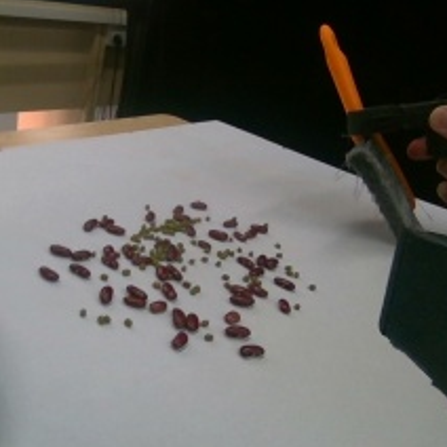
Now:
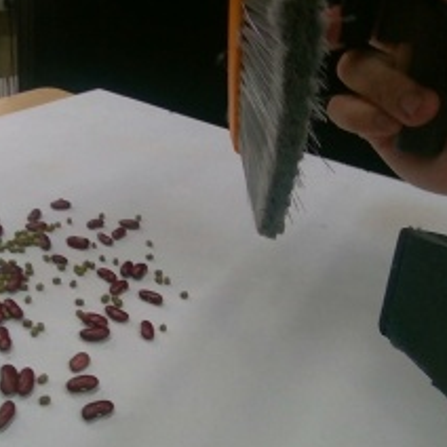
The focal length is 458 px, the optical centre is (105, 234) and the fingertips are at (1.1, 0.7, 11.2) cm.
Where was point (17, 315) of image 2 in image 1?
[178, 277]
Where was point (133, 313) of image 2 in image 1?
[271, 292]
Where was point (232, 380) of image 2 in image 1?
[360, 354]
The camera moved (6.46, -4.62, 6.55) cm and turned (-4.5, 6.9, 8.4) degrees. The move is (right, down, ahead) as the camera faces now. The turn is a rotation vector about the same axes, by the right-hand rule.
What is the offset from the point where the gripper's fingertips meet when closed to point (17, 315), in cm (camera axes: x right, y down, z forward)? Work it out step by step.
Same point in image 1: (178, 277)
Lens distortion: small
Without the rotation = (178, 277) rotated by (4.5, -6.9, -8.4) degrees = (125, 234)
Parallax in x = 125 − 17 = 108 px
Pixels from centre = 125 − 105 = 20 px
Depth = (focal length × move right − pixels from centre × move ahead) ÷ parallax = (458 × 6.46 − 20 × 6.55) ÷ 108 = (2958.68 − 131) ÷ 108 = 2827.68 ÷ 108 = 26.2 cm
Right of the camera = (x − centre x) × depth ÷ focal length = (17 − 105) × 26.2 ÷ 458 = -5.0 cm
Down from the camera = (y − centre y) × depth ÷ focal length = (315 − 234) × 26.2 ÷ 458 = 4.6 cm
Offset = (right, down, depth) − fingertips = (-5.0, 4.6, 26.2) − (1.1, 0.7, 11.2) = (-6.1, 3.9, 15.0) cm
Is that point where the fingertips would close? no
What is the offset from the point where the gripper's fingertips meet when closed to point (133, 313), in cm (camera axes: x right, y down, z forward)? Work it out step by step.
Same point in image 1: (271, 292)
Lens distortion: small
Without the rotation = (271, 292) rotated by (4.5, -6.9, -8.4) degrees = (214, 235)
Parallax in x = 214 − 133 = 81 px
Pixels from centre = 214 − 105 = 109 px
Depth = (focal length × move right − pixels from centre × move ahead) ÷ parallax = (458 × 6.46 − 109 × 6.55) ÷ 81 = (2958.68 − 713.95) ÷ 81 = 2244.73 ÷ 81 = 27.7 cm
Right of the camera = (x − centre x) × depth ÷ focal length = (133 − 105) × 27.7 ÷ 458 = 1.7 cm
Down from the camera = (y − centre y) × depth ÷ focal length = (313 − 234) × 27.7 ÷ 458 = 4.8 cm
Offset = (right, down, depth) − fingertips = (1.7, 4.8, 27.7) − (1.1, 0.7, 11.2) = (0.6, 4.1, 16.5) cm
Is that point where the fingertips would close? no
